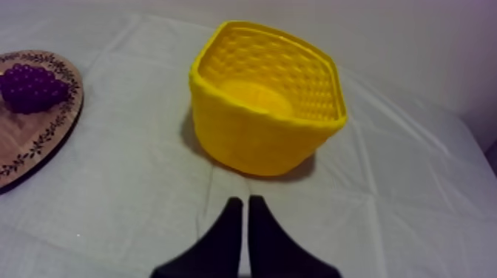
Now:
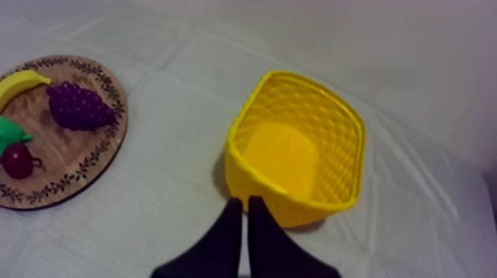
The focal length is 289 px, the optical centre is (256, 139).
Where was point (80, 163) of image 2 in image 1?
[35, 141]
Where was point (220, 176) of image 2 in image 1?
[188, 133]
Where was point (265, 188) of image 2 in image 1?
[240, 111]
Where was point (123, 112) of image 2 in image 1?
[78, 88]
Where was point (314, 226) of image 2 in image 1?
[305, 173]
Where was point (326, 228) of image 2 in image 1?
[318, 175]
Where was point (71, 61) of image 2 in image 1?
[22, 55]
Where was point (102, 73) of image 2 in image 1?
[54, 60]
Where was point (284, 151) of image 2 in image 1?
[254, 106]
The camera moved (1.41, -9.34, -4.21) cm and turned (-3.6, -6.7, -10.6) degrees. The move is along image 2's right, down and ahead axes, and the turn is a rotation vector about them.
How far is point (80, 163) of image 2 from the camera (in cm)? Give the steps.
In image 1: (35, 141)
Lens distortion: too large to triangulate
Depth ≈ 33.9 cm
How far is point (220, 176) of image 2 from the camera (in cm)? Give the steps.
In image 1: (188, 133)
Lens distortion: small
With the camera's turn undone = (188, 133) rotated by (3.6, 6.7, 10.6) degrees = (226, 106)
Parallax in y = 106 − 176 = -70 px
Pixels from centre = 106 − 139 = -33 px
Depth = (focal length × move down − pixels from centre × move ahead) / parallax = (289 × (-9.34) − (-33) × (-4.21)) / (-70) = (-2699.26 − 138.93) / (-70) = -2838.19 / (-70) = 40.5 cm
